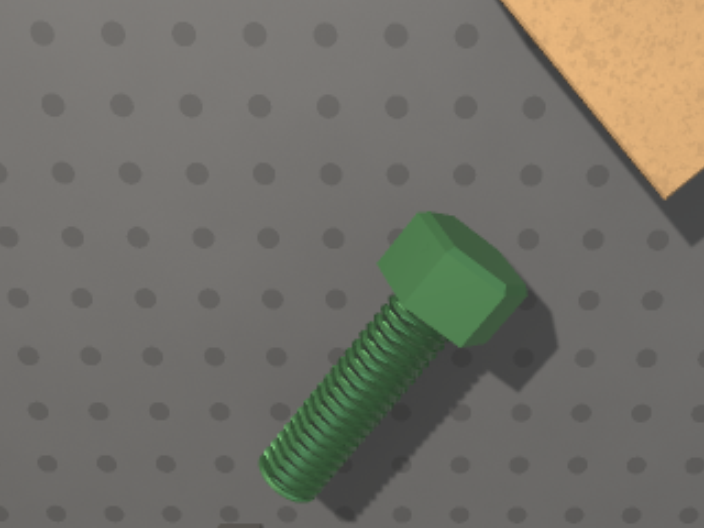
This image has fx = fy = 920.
Figure out the depth difference between the bolt at (394,348) and the closer box at (658,5)
[cm] Format: JSON
Answer: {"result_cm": 3.2}
The bolt at (394,348) from the box at (658,5), distance in cm? Format: JSON
Answer: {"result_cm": 10.3}
distance camera the point at (124,507)
[cm] Format: JSON
Answer: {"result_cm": 28.5}
How far off is the point at (194,370) from whoever took this picture in cm? Format: JSON
Answer: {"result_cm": 26.8}
